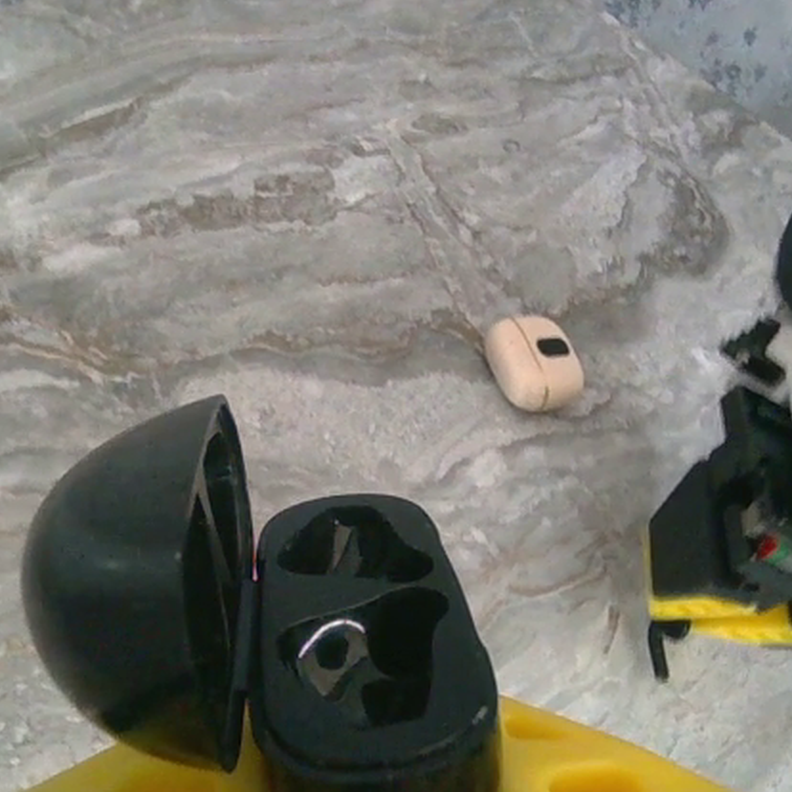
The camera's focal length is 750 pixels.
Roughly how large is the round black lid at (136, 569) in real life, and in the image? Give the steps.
Real size ≈ 3.0 cm
Endpoints: (128, 744), (144, 423)
Size in pixels = √((144 − 128)² + (744 − 423)²) = 321 px
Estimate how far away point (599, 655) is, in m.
0.328
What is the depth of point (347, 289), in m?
0.405
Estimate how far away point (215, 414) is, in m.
0.079
